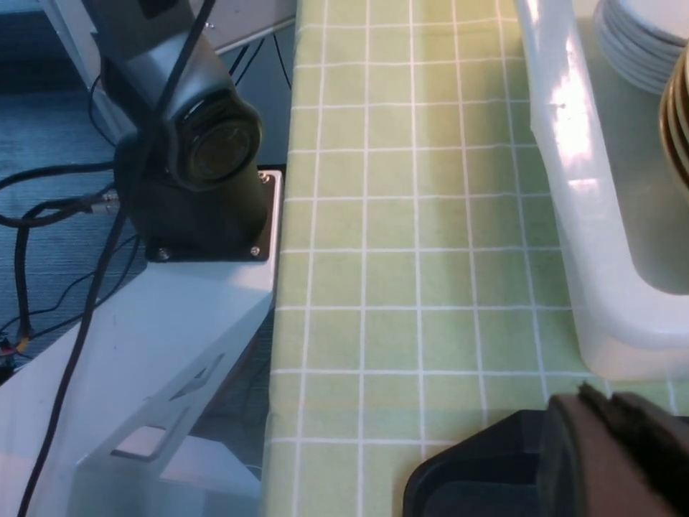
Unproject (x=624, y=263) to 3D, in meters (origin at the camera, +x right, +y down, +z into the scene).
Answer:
(0.130, 0.002, 0.300)

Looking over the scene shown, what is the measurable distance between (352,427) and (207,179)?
7.02 inches

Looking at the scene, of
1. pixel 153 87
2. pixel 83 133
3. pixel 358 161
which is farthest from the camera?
pixel 83 133

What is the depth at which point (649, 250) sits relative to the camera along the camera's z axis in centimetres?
45.6

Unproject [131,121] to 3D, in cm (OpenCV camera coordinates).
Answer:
(-12.3, -7.9, 38.1)

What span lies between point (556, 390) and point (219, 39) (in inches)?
19.46

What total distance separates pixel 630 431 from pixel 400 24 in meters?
0.54

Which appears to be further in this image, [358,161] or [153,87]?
[358,161]

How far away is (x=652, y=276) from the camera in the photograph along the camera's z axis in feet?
1.47

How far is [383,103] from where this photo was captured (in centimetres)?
53.6

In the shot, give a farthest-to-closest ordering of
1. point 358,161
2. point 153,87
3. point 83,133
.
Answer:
point 83,133, point 358,161, point 153,87

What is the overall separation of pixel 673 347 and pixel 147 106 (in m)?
0.29

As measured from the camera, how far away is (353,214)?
484mm

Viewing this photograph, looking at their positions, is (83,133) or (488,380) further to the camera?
(83,133)

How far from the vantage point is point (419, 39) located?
570 mm

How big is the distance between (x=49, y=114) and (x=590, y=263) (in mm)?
1665

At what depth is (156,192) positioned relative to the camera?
0.42m

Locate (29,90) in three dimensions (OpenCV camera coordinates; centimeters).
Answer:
(-82.3, -43.9, 173.0)

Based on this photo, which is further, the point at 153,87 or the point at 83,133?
the point at 83,133

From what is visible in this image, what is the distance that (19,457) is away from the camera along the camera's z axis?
45.1cm

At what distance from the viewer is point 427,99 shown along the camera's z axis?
532 millimetres

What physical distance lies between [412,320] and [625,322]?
16.9 cm

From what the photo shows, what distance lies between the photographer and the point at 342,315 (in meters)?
0.45
